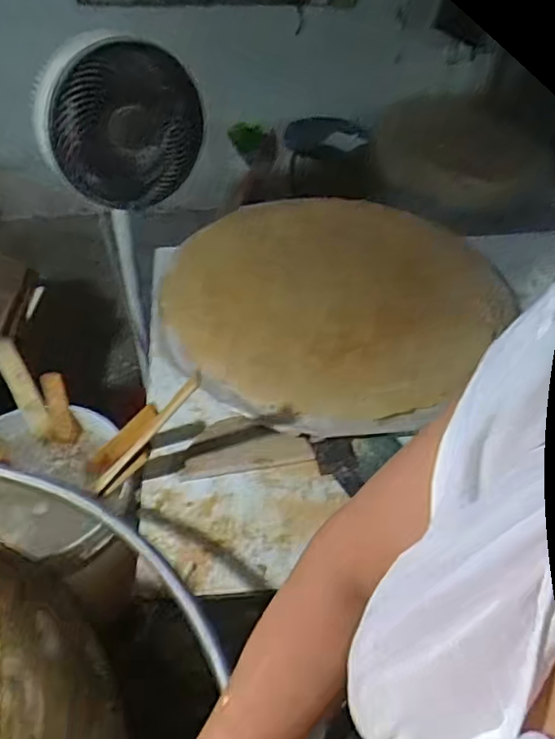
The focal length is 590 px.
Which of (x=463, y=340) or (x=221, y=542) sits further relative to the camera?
(x=463, y=340)

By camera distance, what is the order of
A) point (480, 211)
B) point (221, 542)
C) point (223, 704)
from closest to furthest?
point (223, 704), point (221, 542), point (480, 211)

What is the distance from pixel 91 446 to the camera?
982 millimetres

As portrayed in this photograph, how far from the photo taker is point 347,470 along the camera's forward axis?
921 millimetres

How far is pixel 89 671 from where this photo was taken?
0.54m

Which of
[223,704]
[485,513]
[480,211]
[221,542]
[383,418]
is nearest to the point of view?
[485,513]

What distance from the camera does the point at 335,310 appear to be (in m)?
1.08

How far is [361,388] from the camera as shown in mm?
992

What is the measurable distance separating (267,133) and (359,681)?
1919 millimetres

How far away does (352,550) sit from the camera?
400mm

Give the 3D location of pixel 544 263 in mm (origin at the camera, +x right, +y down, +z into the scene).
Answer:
(566, -224, 1257)

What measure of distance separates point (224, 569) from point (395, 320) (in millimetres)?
541

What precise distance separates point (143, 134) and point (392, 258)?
1.734 ft

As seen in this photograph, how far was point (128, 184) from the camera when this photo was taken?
1.10 meters

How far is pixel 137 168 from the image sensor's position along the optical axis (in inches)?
42.67

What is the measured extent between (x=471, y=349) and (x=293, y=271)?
1.172ft

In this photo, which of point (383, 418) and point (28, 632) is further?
point (383, 418)

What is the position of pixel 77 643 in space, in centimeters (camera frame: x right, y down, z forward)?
(-18.7, 25.5, 55.4)

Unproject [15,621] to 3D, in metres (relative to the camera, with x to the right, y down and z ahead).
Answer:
(-0.245, 0.236, 0.555)

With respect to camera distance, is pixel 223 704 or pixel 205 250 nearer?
pixel 223 704

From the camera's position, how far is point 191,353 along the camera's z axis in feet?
3.28

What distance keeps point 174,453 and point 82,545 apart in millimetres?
188

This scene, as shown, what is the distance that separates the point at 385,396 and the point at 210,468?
1.018 feet
